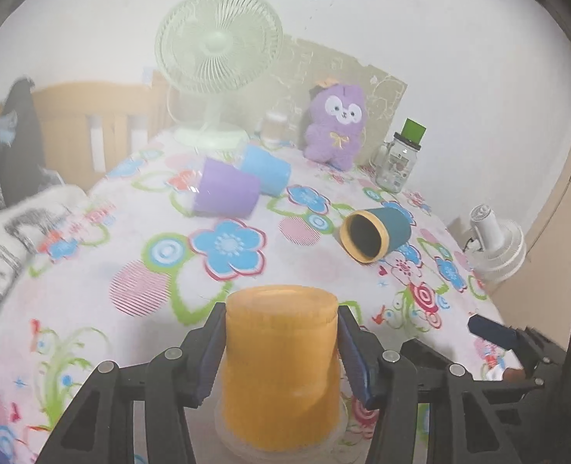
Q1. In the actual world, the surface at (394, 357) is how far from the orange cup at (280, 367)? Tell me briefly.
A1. Straight line: 4.4 centimeters.

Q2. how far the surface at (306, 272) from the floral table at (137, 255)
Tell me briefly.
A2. Estimated: 17.5 centimeters.

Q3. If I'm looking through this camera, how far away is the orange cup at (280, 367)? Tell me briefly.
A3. Looks like 8.2 centimeters.

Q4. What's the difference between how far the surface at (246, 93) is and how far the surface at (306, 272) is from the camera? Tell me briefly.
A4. That's about 26.7 centimeters.

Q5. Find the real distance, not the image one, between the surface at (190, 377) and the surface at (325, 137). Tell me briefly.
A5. About 51.9 centimeters apart.

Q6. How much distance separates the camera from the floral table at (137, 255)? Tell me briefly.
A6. That's 19.8 centimeters.

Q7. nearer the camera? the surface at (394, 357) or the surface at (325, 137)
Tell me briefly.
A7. The surface at (394, 357) is the nearer one.

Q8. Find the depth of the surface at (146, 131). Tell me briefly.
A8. 53.3 centimeters.

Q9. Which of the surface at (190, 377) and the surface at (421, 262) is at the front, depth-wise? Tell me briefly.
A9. The surface at (190, 377) is closest.

